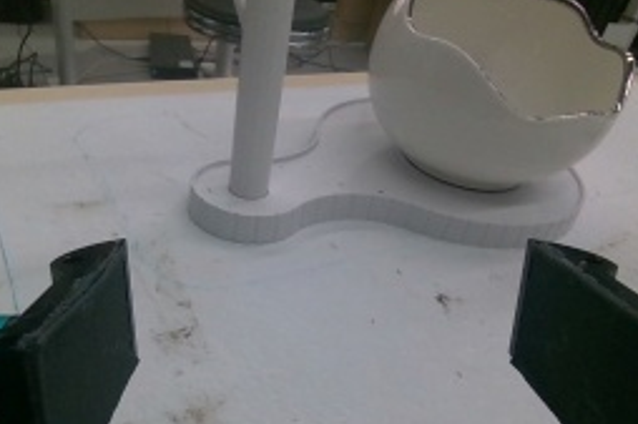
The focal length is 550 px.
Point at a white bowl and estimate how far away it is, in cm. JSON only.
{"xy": [488, 116], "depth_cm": 25.5}
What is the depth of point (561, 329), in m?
0.09
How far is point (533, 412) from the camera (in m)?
0.20
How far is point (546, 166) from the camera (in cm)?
27.7
